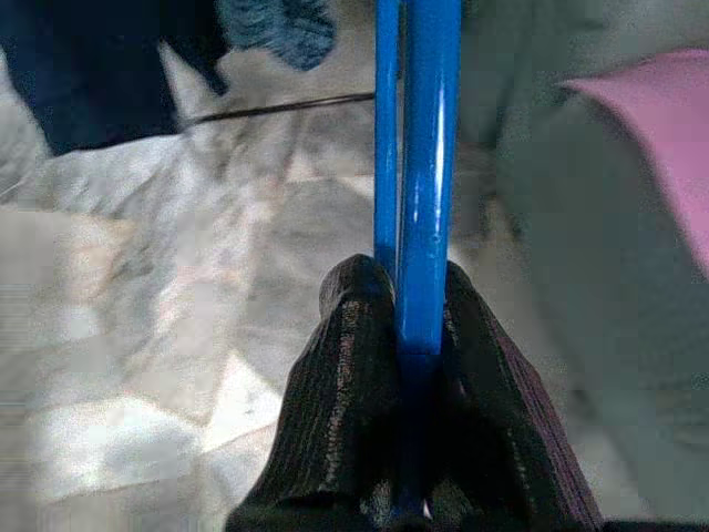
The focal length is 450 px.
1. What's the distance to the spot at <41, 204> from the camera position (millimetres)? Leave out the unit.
978
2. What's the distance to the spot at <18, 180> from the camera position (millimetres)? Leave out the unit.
1012
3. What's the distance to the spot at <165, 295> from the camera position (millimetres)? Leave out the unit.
876
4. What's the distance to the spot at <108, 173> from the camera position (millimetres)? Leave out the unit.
1030
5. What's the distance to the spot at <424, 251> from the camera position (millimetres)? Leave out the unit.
61
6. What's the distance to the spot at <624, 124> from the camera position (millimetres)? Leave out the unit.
530
